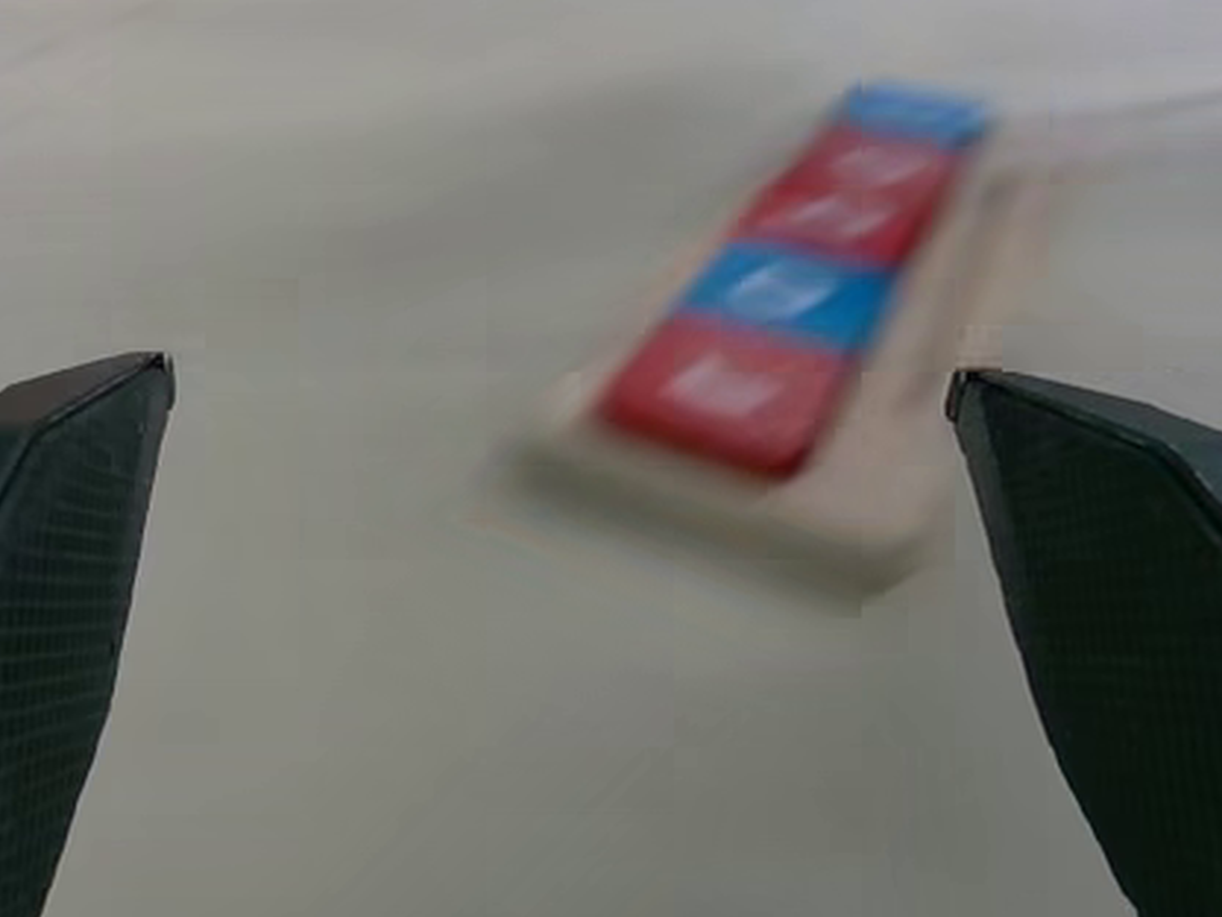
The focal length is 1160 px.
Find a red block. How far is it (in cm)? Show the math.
Location: (731, 396)
Endpoints: (624, 365), (827, 422)
Size in pixels = sqrt((827 - 624)**2 + (422 - 365)**2) = 211 px
Physical size ~ 3.2 cm
Depth = focal length * physical size / size in pixels = 1160 * 3.2 / 211 = 17.6 cm
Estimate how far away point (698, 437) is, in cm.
17.0
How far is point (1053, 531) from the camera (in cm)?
8.4
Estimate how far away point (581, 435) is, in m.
0.178
